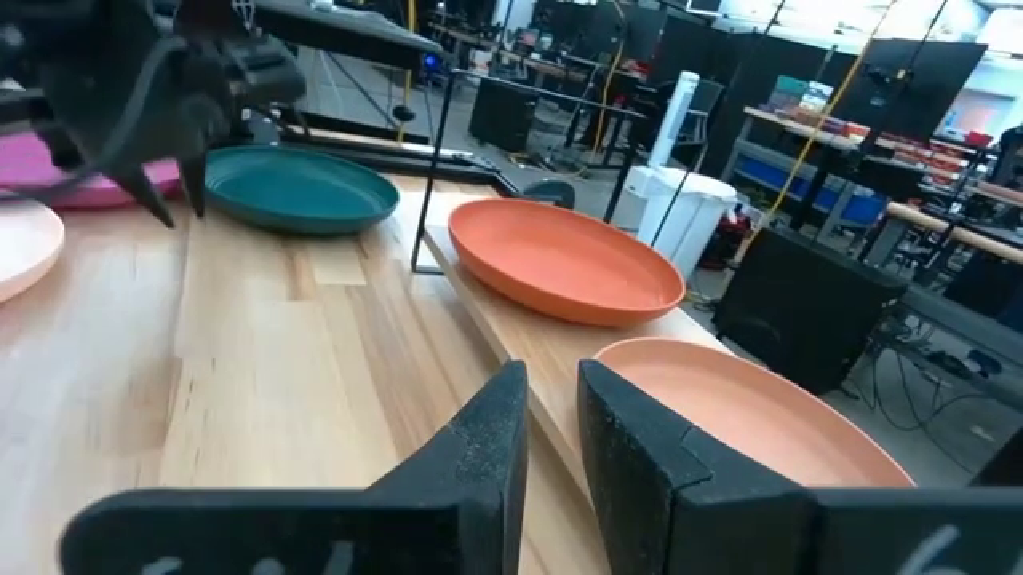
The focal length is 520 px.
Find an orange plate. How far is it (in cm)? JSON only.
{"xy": [552, 257], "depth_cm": 47.2}
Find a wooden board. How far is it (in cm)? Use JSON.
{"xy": [534, 337], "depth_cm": 34.4}
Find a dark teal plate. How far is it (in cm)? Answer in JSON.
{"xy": [293, 190], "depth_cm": 55.1}
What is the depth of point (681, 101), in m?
4.070
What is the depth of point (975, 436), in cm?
222.2
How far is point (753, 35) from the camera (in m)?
4.225
